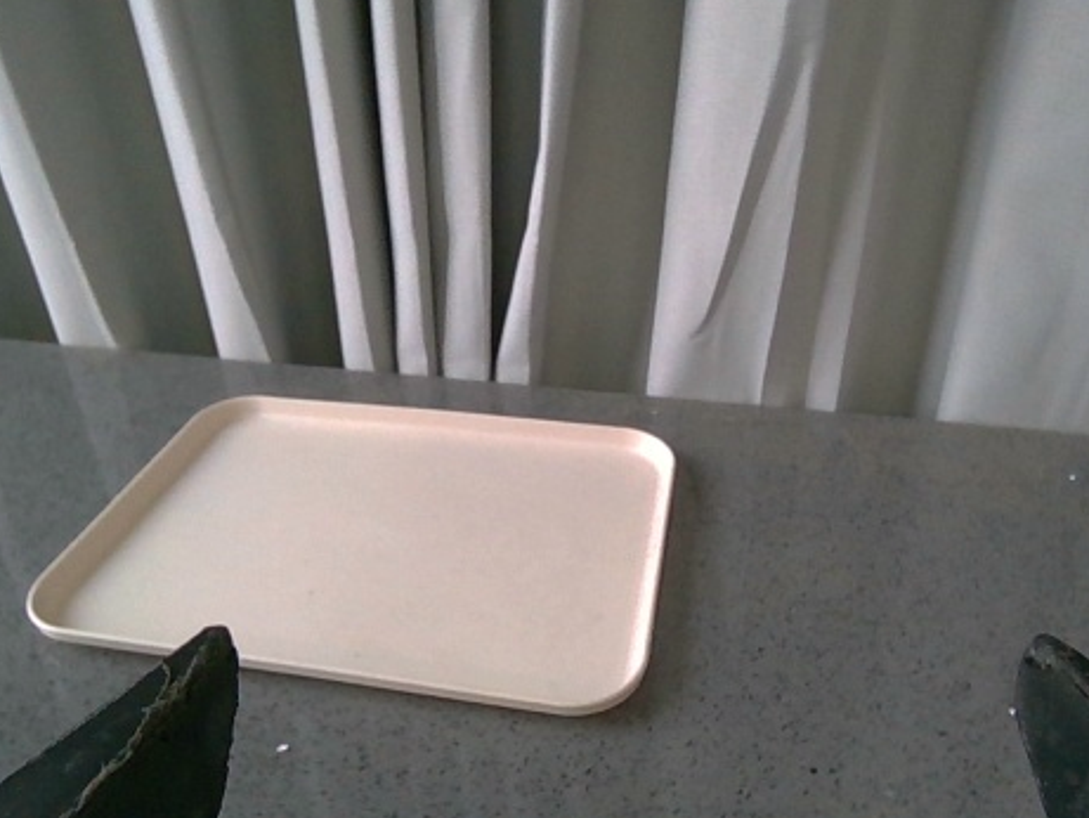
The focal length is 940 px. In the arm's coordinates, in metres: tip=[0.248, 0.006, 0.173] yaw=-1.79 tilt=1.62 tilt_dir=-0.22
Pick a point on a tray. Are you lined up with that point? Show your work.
Tray: pixel (362, 544)
Spot straight below the gripper: below the picture
Gap right in the picture ≈ -0.116 m
Gap up in the picture ≈ 0.349 m
Picture right, in the arm's axes = (cos(yaw), sin(yaw)) = (cos(-1.79), sin(-1.79)) = (-0.217, -0.976)
Picture up, in the arm's axes = (-sin(yaw), cos(yaw)) = (0.976, -0.217)
Move = gap right × picture right + gap up × picture up = -0.116 × (-0.217, -0.976) + 0.349 × (0.976, -0.217) = (0.366, 0.037) m
Goal = tip + move = (0.248, 0.006) + (0.366, 0.037) = (0.614, 0.043) m
Distance to move = √(0.366² + 0.037²) = 0.368 m
Lined up (within 0.02 m)? 0.368 ≥ 0.02, so no
